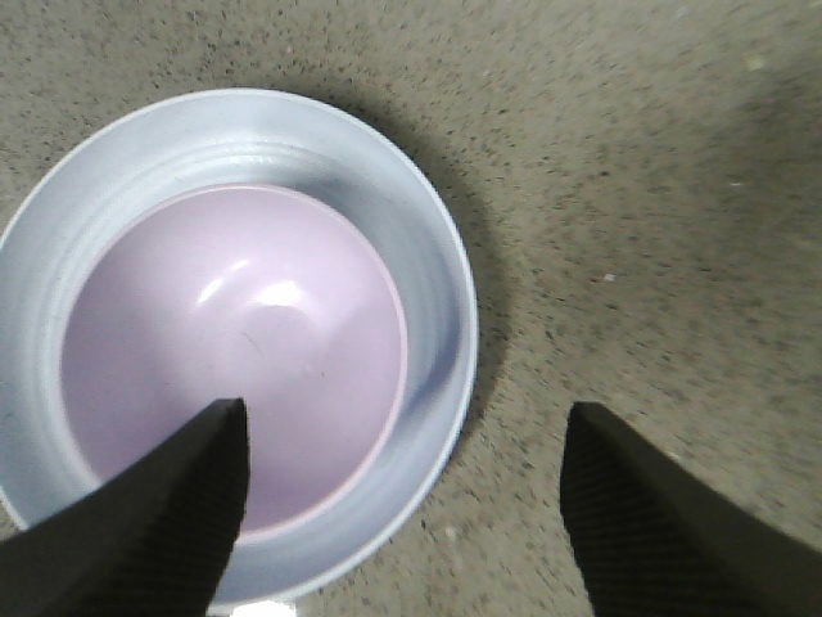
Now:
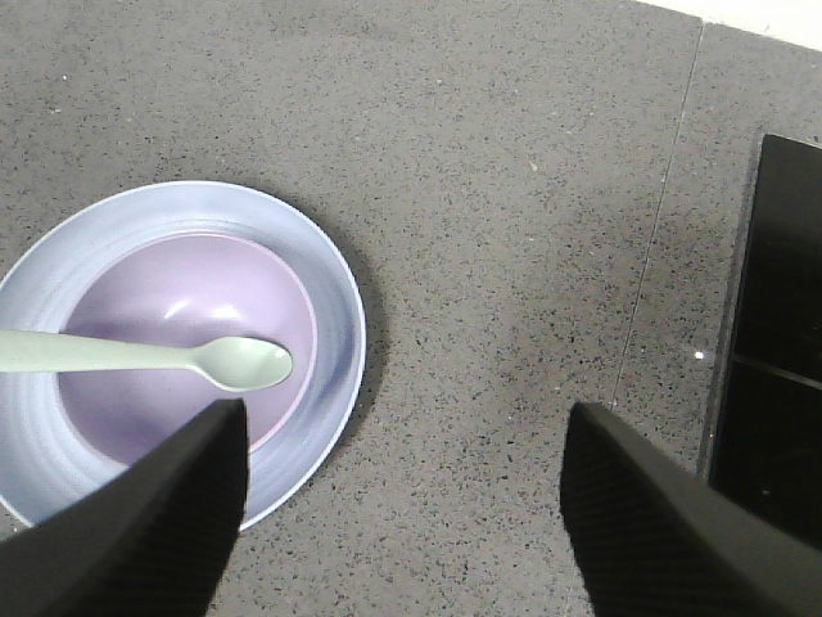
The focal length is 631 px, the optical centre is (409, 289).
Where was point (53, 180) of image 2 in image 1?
[73, 76]
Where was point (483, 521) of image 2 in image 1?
hidden
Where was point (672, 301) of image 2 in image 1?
out of view
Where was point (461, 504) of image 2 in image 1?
hidden
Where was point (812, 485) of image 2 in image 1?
out of view
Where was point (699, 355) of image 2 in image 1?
out of view
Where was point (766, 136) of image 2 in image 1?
out of view
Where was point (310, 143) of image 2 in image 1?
[407, 22]
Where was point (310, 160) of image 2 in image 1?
[406, 49]
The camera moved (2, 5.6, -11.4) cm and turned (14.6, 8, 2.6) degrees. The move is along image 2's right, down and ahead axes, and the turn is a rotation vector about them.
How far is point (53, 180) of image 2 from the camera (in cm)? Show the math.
Match in image 1: (73, 76)
Lens distortion: small
Corrected for the turn = (73, 76) rotated by (-14.6, -8, -2.6) degrees = (-35, 251)
Parallax in x = -35 - 53 = -88 px
Pixels from centre = -35 - 409 = -444 px
Depth = (focal length * move right - pixels from centre * move ahead) / parallax = (631 * 2 - (-444) * (-11.4)) / (-88) = (1262 - 5061.6) / (-88) = -3799.6 / (-88) = 43.2 cm
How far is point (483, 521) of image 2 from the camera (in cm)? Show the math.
Match in image 1: hidden, so can't triangulate
Depth ~ 33.8 cm
